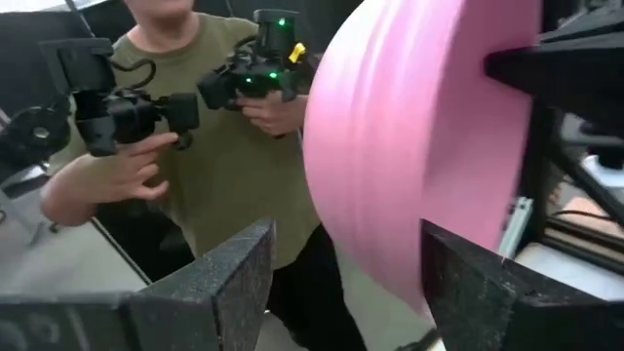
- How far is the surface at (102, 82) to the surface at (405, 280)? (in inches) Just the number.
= 17.6
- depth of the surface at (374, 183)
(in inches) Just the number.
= 3.7
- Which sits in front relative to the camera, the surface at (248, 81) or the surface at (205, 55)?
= surface at (248, 81)
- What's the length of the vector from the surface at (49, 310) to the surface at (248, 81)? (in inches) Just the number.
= 21.5
